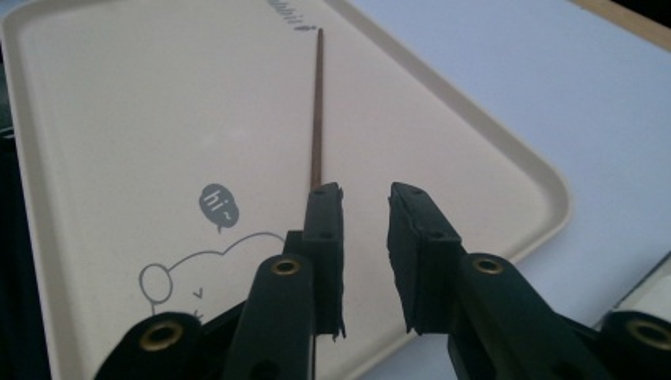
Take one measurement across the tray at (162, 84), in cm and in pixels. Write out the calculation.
Actual span ~ 30.3 cm
Edges: (26, 189), (565, 189)
Span in pixels = 565 - 26 = 539 px
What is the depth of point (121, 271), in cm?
16.9
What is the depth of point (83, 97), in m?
0.238
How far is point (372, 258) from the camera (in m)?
0.179
